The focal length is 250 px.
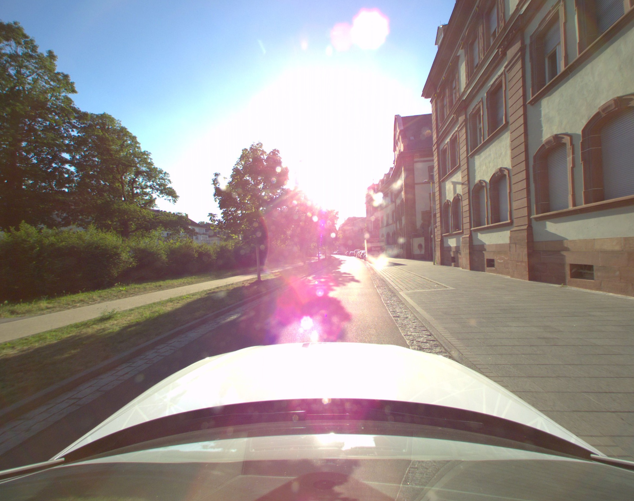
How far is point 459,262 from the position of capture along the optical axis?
16.7 metres

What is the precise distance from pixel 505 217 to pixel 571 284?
486 cm

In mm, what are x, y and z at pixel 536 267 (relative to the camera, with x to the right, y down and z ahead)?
(8323, 651, 9317)

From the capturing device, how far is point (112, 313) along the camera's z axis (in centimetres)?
600

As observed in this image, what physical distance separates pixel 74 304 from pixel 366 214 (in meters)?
67.6

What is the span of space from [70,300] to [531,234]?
1684cm

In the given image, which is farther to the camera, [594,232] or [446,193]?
[446,193]

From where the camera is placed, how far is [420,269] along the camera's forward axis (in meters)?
17.2

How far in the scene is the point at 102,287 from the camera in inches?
410

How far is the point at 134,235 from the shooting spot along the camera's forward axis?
4988 cm

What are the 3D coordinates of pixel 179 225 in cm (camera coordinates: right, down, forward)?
(-2472, -452, 4448)

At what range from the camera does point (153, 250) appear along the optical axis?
45.2ft

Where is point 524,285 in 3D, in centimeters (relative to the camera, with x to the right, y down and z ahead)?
(711, 117, 840)

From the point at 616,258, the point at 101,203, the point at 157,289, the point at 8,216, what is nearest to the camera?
the point at 616,258

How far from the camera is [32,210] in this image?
26729mm

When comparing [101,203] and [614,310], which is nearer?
[614,310]

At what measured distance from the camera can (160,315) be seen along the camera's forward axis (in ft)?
20.1

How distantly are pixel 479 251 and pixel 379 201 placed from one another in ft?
154

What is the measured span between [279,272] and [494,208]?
44.8ft

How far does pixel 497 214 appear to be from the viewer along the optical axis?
12.1 metres

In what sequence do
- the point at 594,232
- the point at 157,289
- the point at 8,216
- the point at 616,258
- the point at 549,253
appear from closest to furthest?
1. the point at 616,258
2. the point at 594,232
3. the point at 549,253
4. the point at 157,289
5. the point at 8,216

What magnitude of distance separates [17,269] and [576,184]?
710 inches

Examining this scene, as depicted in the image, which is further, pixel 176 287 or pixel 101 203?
pixel 101 203
